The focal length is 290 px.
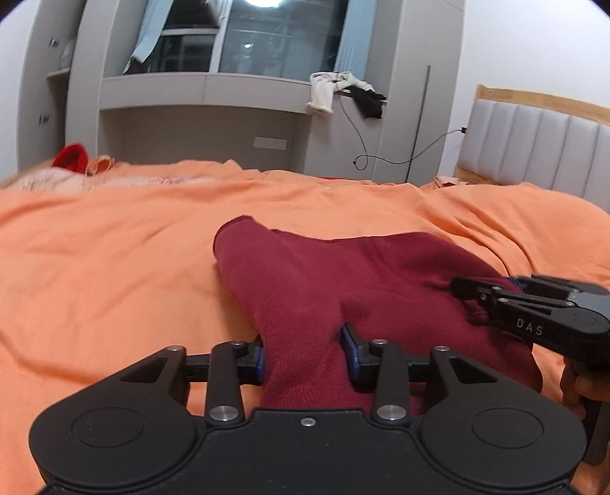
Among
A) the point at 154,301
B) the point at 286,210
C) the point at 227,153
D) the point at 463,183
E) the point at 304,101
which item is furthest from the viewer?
the point at 227,153

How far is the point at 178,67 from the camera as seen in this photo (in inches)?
67.58

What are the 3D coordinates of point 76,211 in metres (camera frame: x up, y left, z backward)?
(0.077, 0.365, -0.330)

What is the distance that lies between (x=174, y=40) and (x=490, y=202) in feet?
7.970

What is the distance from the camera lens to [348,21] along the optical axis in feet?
5.142

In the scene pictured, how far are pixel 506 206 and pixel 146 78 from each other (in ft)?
5.862

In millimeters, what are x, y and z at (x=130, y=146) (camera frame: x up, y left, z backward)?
(874, 1365, -1720)

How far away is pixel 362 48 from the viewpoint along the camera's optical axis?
169.1 centimetres

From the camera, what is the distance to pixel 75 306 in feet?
0.625

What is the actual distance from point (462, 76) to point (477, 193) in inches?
62.03

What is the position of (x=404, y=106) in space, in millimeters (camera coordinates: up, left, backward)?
(1005, -610, -1591)

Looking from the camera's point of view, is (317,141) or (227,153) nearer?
(317,141)

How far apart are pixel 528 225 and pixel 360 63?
6.297 ft

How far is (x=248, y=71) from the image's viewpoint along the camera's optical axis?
1.937 m

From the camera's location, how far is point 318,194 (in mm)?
581

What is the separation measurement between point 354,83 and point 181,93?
3.470 ft

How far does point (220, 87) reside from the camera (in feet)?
4.383

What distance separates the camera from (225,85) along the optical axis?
1.337 metres

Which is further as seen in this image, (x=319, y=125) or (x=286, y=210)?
(x=319, y=125)

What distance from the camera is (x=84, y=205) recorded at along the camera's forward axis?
0.350 metres

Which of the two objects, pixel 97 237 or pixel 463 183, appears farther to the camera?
pixel 463 183

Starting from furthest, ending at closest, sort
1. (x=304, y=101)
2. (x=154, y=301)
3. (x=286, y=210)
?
(x=304, y=101), (x=286, y=210), (x=154, y=301)

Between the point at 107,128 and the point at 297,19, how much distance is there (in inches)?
69.41
